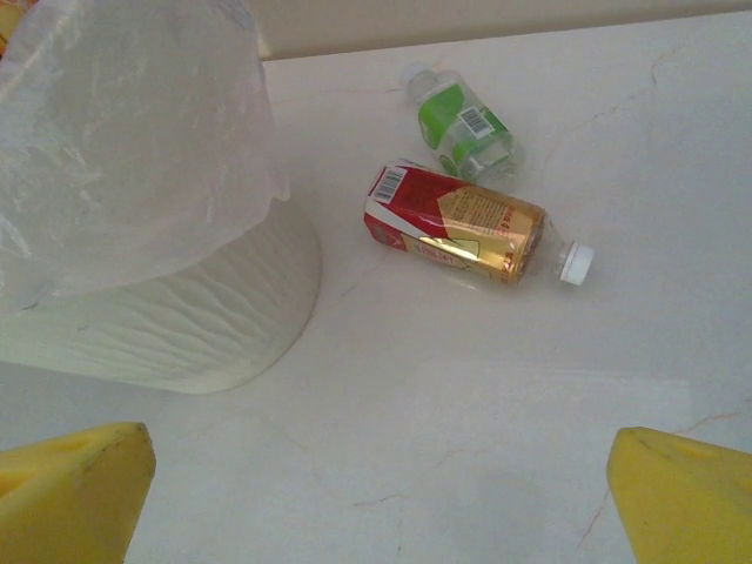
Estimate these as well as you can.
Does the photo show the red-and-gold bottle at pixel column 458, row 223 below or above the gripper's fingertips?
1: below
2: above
2

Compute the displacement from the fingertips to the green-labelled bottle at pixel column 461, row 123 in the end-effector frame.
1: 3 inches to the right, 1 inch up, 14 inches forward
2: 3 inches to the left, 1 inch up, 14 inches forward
1

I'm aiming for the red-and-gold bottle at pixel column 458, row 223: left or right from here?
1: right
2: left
1

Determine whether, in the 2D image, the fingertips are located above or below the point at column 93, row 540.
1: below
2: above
2

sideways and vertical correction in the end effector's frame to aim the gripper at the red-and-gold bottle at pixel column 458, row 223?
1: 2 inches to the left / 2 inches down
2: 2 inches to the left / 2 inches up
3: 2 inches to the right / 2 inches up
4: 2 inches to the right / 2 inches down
4

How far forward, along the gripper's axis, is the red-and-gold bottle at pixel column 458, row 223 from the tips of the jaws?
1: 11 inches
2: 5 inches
1

